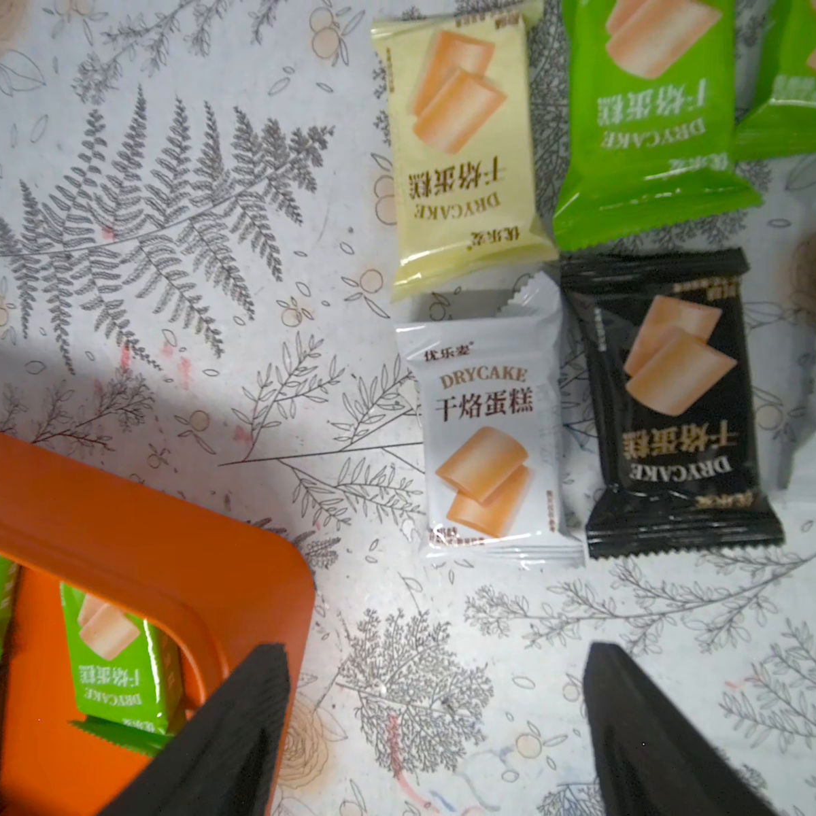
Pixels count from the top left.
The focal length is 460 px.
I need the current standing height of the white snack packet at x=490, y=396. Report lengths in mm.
I'd say 18 mm.
